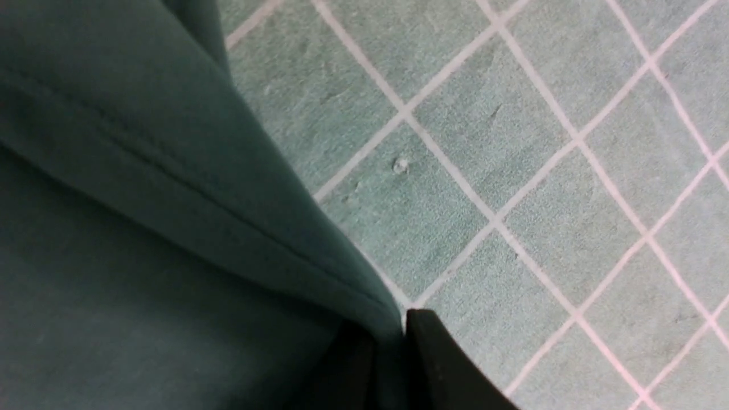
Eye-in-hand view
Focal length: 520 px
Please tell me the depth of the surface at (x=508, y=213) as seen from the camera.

It's roughly 16.6 centimetres from the lens.

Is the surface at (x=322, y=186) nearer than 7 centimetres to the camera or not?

nope

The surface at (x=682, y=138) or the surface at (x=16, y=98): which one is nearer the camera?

The surface at (x=16, y=98) is closest.

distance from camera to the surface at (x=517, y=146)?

Its depth is about 16.4 centimetres.

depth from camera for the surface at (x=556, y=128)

The camera is 16.7 centimetres from the surface at (x=556, y=128).

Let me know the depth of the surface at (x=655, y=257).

Looks like 18.6 centimetres.

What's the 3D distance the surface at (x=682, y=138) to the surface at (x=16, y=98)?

approx 19.7 centimetres

